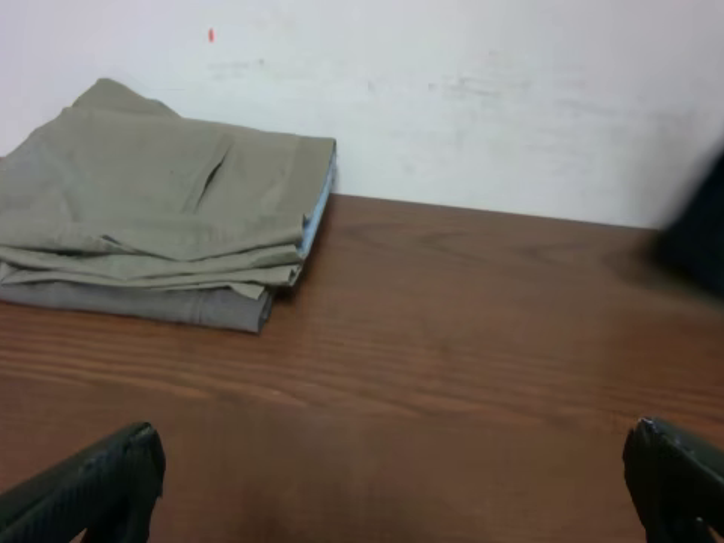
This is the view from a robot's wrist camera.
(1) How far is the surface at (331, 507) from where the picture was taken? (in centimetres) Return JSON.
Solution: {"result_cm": 26.1}
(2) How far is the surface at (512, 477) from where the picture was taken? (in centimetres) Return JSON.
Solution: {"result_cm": 28.4}
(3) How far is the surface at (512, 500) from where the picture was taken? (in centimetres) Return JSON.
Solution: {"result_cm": 27.2}
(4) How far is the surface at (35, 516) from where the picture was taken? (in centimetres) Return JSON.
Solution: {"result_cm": 6.7}
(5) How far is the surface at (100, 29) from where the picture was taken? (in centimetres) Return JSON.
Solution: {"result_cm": 53.0}
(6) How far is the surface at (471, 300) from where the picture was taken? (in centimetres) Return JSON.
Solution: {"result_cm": 43.7}
